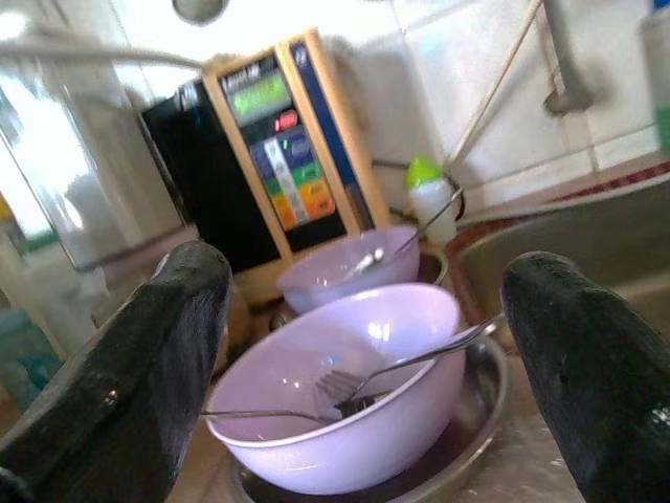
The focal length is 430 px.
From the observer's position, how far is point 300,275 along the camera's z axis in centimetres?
44.1

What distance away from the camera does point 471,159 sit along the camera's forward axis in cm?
60.9

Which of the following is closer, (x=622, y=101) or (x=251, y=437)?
(x=251, y=437)

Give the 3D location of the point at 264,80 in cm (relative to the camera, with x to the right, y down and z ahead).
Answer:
(-7.8, -18.6, 45.5)

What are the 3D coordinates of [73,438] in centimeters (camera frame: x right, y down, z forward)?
(-3.3, 2.4, 5.3)

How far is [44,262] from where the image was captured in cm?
50.1

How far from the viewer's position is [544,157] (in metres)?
0.596

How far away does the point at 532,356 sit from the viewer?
87 mm

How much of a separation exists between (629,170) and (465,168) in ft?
0.686

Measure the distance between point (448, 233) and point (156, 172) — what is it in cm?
35.4

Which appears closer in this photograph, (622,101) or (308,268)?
(308,268)

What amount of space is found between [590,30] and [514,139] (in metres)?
0.160

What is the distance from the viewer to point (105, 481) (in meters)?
0.057

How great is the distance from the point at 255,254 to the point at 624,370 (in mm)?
473

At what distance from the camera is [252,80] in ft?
1.497

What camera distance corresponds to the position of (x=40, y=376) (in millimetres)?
503

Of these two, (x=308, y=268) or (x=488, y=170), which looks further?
(x=488, y=170)
